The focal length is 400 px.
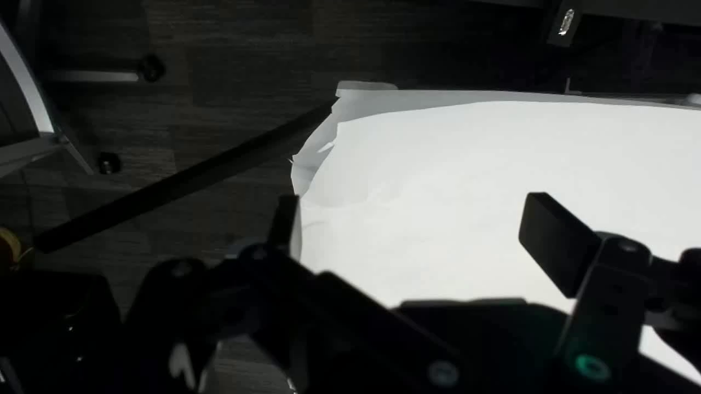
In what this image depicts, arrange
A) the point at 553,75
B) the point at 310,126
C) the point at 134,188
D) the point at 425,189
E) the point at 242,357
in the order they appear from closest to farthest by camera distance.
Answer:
the point at 425,189 → the point at 553,75 → the point at 310,126 → the point at 134,188 → the point at 242,357

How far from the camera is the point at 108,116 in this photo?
4.336 ft

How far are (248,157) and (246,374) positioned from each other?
107.5cm

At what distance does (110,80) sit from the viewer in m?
1.23

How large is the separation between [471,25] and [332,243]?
0.86 meters

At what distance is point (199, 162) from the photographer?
132.5cm

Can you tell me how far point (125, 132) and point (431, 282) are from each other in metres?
1.30

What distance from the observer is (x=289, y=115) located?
3.964 ft

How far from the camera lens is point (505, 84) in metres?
1.06

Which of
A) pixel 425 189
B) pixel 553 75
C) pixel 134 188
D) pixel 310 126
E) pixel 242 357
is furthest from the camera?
pixel 242 357

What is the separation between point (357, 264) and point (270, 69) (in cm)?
92.5

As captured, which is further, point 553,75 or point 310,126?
point 310,126

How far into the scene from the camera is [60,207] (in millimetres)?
1504

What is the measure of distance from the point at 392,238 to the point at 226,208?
112.8 cm

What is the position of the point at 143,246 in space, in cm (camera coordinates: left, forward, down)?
(80.1, 152.3, 20.6)

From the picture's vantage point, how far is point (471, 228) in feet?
1.15

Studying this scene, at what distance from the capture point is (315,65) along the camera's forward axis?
3.736 feet

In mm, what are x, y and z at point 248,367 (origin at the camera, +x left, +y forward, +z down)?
(471, 1778, 779)

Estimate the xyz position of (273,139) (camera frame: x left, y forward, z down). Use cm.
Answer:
(25.1, 123.8, -16.5)

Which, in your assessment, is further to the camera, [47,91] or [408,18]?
[47,91]

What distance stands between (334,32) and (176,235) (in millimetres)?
931

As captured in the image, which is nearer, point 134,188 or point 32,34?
point 32,34

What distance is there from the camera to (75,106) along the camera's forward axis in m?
1.33
